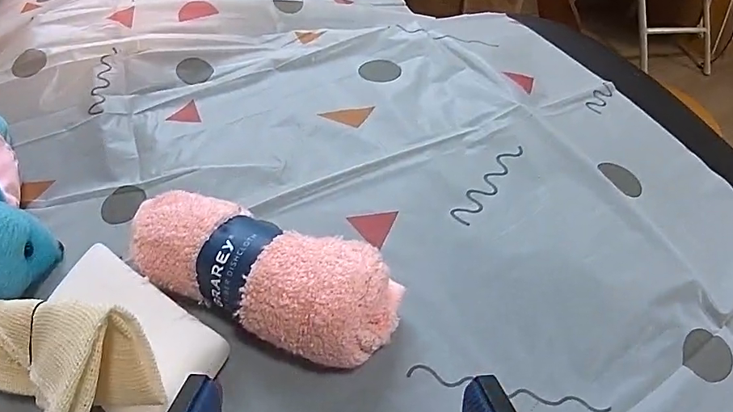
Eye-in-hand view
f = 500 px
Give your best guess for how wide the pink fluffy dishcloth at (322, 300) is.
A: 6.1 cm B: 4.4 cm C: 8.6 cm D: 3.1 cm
B
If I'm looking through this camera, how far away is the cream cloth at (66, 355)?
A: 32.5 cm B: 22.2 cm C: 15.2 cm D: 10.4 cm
C
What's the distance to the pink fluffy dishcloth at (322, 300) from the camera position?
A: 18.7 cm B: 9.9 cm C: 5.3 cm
A
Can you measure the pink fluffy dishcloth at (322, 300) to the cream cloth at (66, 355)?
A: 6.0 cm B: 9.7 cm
B
